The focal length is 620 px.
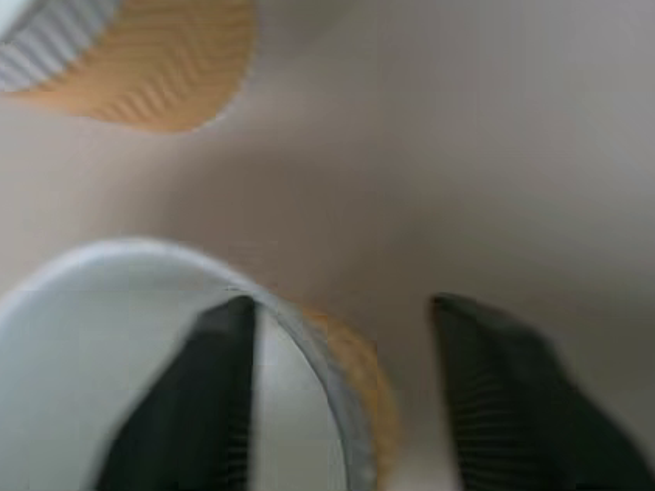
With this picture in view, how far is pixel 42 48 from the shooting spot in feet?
0.38

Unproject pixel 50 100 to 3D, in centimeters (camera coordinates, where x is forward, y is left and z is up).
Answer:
(13.6, 6.3, 3.3)

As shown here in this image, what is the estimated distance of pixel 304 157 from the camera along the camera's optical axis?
0.18m

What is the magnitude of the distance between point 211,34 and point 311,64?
0.03 m

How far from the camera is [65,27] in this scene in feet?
0.38

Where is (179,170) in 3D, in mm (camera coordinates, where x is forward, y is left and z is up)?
(191, 47, 24)

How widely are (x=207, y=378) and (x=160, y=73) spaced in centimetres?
9.9

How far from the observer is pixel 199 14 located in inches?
5.87

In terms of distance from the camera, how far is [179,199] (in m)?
0.19

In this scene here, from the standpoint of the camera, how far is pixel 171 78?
0.505 ft

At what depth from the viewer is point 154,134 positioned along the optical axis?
194 mm

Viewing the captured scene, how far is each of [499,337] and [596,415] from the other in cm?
1.5

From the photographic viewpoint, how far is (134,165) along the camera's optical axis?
196 millimetres

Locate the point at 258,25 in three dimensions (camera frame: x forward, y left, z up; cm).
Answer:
(18.3, 2.1, 6.6)

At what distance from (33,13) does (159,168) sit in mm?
88

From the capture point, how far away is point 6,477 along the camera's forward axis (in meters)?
0.11

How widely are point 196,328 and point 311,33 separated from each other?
0.394 ft
